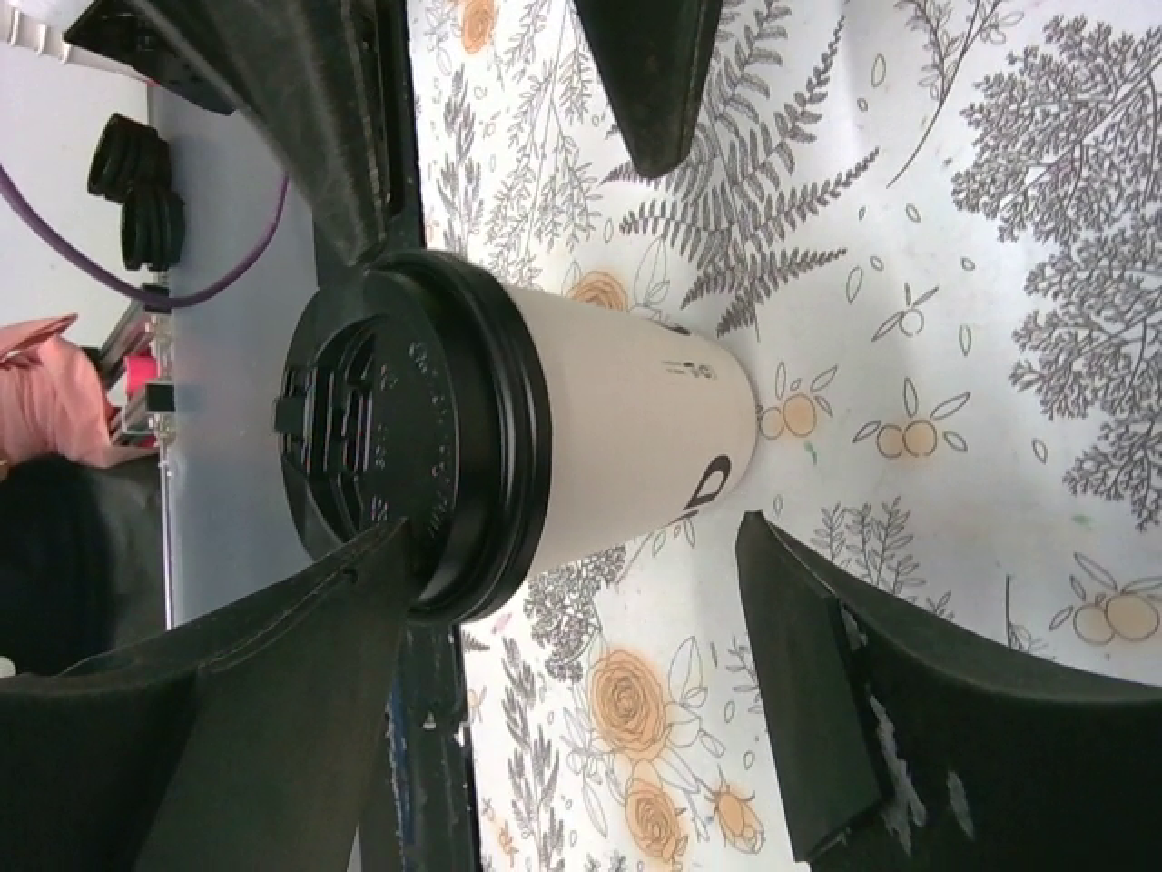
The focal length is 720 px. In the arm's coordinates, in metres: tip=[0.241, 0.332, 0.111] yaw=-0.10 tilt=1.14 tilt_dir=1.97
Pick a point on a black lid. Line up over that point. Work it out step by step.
Black lid: pixel (413, 404)
Spot straight below the gripper: (804, 519)
Offset right in the image ≈ -0.024 m
Offset up in the image ≈ 0.028 m
Image right, in the arm's axes = (cos(yaw), sin(yaw)) = (cos(-0.10), sin(-0.10)) = (0.995, -0.100)
Image up, in the arm's axes = (-sin(yaw), cos(yaw)) = (0.100, 0.995)
Move = offset right × image right + offset up × image up = -0.024 × (0.995, -0.100) + 0.028 × (0.100, 0.995) = (-0.021, 0.030) m
New position = tip + move = (0.241, 0.332) + (-0.021, 0.030) = (0.220, 0.362) m
Distance to move = √((-0.021)² + 0.030²) = 0.037 m
Lined up before moving (within 0.02 m)? 0.037 ≥ 0.02, so no
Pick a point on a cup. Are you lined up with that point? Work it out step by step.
Cup: pixel (538, 427)
Spot straight below the gripper: (804, 519)
Offset right in the image ≈ -0.001 m
Offset up in the image ≈ 0.022 m
Image right, in the arm's axes = (cos(yaw), sin(yaw)) = (cos(-0.10), sin(-0.10)) = (0.995, -0.100)
Image up, in the arm's axes = (-sin(yaw), cos(yaw)) = (0.100, 0.995)
Move = offset right × image right + offset up × image up = -0.001 × (0.995, -0.100) + 0.022 × (0.100, 0.995) = (0.001, 0.022) m
New position = tip + move = (0.241, 0.332) + (0.001, 0.022) = (0.242, 0.354) m
Distance to move = √(0.001² + 0.022²) = 0.022 m
Lined up (within 0.02 m)? 0.022 ≥ 0.02, so no
